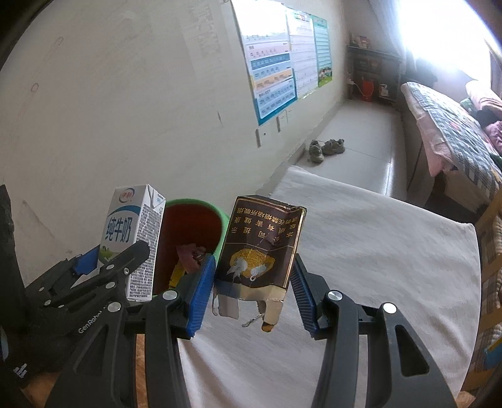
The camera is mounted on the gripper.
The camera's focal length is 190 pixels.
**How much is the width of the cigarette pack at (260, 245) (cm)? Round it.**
4 centimeters.

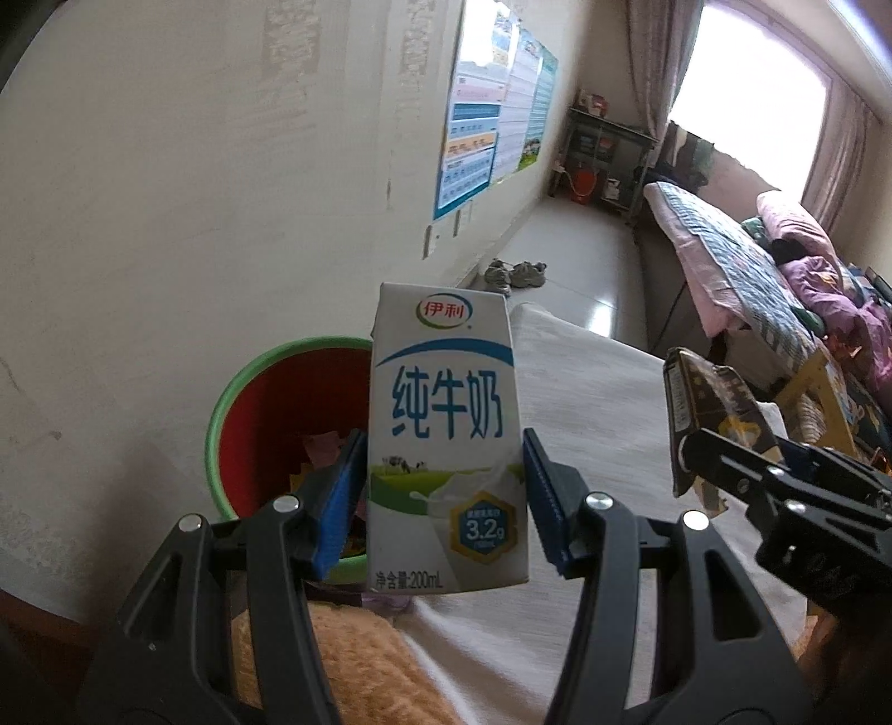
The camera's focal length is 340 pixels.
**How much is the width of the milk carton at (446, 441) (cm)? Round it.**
5 centimeters.

